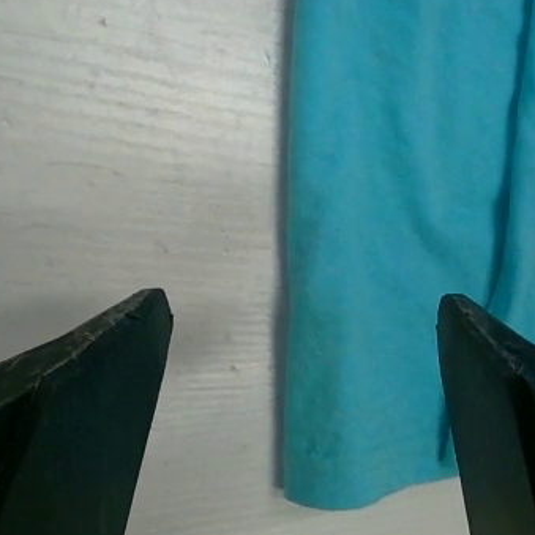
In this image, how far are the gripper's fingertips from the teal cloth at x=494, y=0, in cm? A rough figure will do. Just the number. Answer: 15
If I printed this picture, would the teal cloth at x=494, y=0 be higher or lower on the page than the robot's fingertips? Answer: higher
